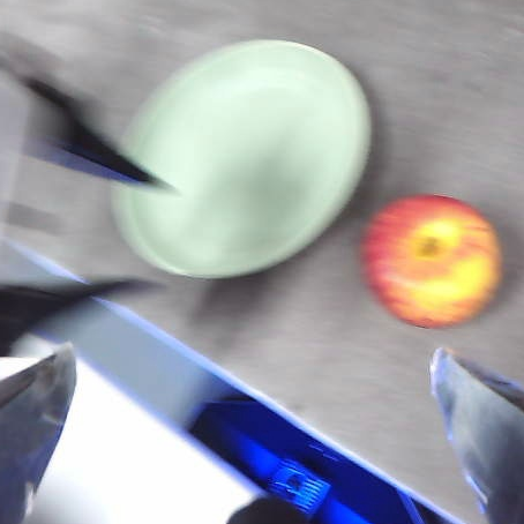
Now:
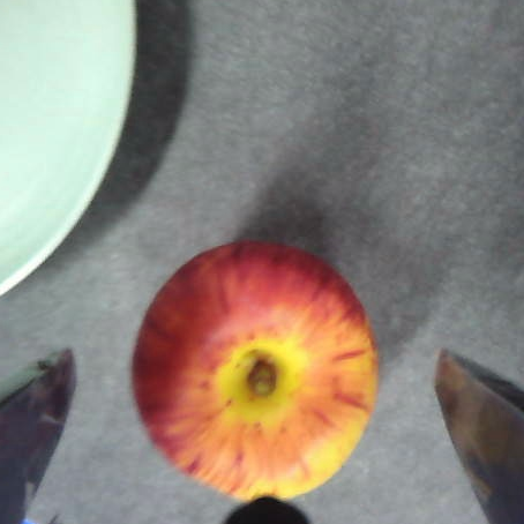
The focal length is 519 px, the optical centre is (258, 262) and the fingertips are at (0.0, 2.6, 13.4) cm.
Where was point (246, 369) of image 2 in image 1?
[422, 244]
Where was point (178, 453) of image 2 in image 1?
[385, 273]
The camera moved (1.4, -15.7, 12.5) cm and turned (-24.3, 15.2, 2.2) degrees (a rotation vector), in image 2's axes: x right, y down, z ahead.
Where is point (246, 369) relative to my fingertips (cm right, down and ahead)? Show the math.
Same point in image 1: (422, 244)
Lens distortion: small
Without the rotation = (422, 244) rotated by (24.3, -15.2, -2.2) degrees = (282, 7)
Parallax in y = 7 - 369 = -362 px
Pixels from centre = 7 - 262 = -255 px
Depth = (focal length * move down - pixels from centre * move ahead) / parallax = (519 * (-15.7) - (-255) * 12.5) / (-362) = (-8148.3 - (-3187.5)) / (-362) = -4960.8 / (-362) = 13.7 cm
Right of the camera = (x - centre x) * depth / focal length = (246 - 258) * 13.7 / 519 = -0.3 cm
Down from the camera = (y - centre y) * depth / focal length = (369 - 262) * 13.7 / 519 = 2.8 cm
Offset = (right, down, depth) - fingertips = (-0.3, 2.8, 13.7) - (0.0, 2.6, 13.4) = (-0.3, 0.2, 0.3) cm
Between the fingers? yes
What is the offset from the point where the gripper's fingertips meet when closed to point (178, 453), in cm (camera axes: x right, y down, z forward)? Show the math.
Same point in image 1: (385, 273)
Lens distortion: small
Without the rotation = (385, 273) rotated by (24.3, -15.2, -2.2) degrees = (243, 40)
Parallax in y = 40 - 453 = -413 px
Pixels from centre = 40 - 262 = -222 px
Depth = (focal length * move down - pixels from centre * move ahead) / parallax = (519 * (-15.7) - (-222) * 12.5) / (-413) = (-8148.3 - (-2775)) / (-413) = -5373.3 / (-413) = 13.0 cm
Right of the camera = (x - centre x) * depth / focal length = (178 - 258) * 13.0 / 519 = -2.0 cm
Down from the camera = (y - centre y) * depth / focal length = (453 - 262) * 13.0 / 519 = 4.8 cm
Offset = (right, down, depth) - fingertips = (-2.0, 4.8, 13.0) - (0.0, 2.6, 13.4) = (-2.0, 2.2, -0.4) cm
Between the fingers? no
